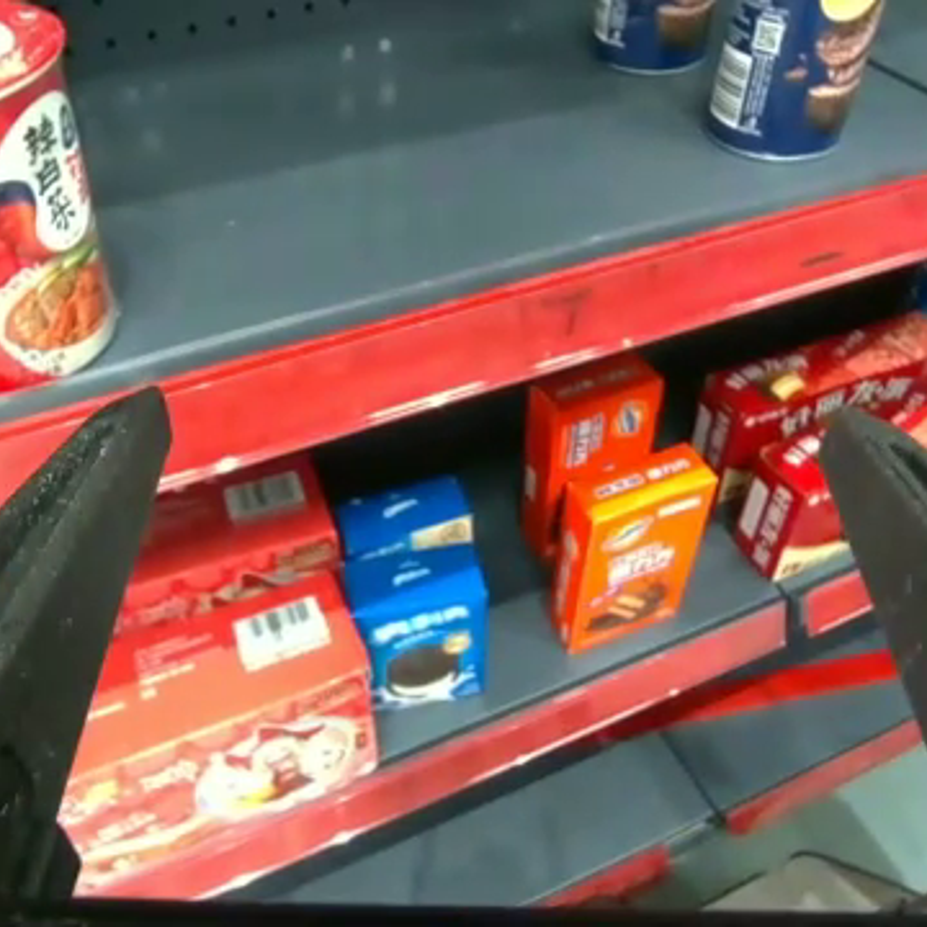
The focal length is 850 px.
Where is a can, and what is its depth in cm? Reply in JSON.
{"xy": [796, 39], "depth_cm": 35.6}
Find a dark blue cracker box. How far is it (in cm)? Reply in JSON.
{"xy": [418, 601], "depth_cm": 59.8}
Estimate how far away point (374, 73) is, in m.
0.484
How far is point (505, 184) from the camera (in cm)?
39.7
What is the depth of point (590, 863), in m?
0.893
